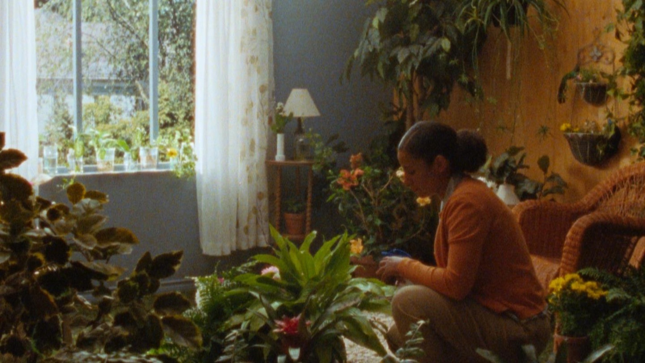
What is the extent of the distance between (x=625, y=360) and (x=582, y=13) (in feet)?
7.29

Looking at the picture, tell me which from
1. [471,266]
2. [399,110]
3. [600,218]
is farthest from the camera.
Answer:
[399,110]

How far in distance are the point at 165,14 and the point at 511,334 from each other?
3.47 m

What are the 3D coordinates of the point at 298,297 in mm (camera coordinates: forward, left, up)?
(2488, 82, -388)

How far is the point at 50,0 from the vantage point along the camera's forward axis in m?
4.52

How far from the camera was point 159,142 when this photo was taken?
192 inches

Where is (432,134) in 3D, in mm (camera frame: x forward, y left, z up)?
(2305, -340, 144)

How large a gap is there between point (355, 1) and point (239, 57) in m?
1.14

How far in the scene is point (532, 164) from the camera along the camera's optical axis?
182 inches

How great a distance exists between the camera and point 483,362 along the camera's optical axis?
2.32 m

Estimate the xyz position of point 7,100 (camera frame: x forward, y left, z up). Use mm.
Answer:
(4152, 1761, 453)

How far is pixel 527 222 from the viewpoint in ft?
12.6

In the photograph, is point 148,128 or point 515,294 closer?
point 515,294

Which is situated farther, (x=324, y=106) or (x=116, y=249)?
(x=324, y=106)

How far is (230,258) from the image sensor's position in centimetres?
521

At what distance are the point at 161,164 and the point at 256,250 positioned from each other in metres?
0.93

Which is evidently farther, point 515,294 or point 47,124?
point 47,124

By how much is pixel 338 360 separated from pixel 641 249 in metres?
1.77

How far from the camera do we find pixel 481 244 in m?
2.23

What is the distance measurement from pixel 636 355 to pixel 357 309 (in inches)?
42.1

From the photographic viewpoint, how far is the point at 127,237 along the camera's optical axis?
123cm

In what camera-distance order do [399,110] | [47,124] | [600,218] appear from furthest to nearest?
[399,110]
[47,124]
[600,218]

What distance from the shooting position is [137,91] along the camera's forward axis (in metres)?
4.87
